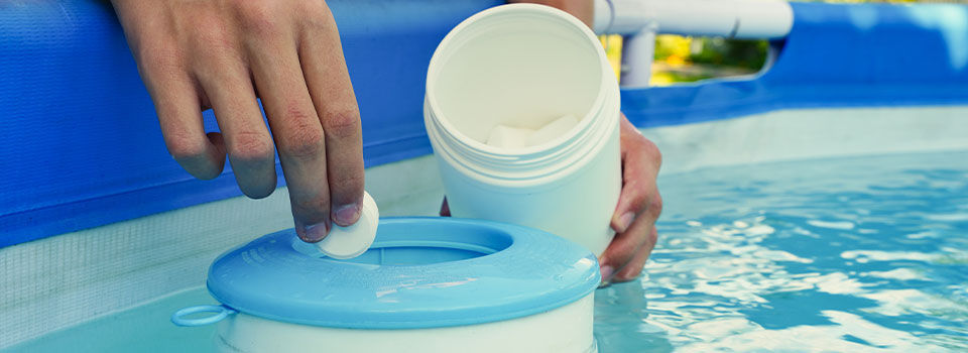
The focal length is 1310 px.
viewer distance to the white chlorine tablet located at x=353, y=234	60.7 centimetres
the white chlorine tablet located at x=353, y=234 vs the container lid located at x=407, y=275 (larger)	the container lid
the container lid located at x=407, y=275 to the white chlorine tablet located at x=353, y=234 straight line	4.5 centimetres
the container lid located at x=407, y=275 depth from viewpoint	57.5 centimetres
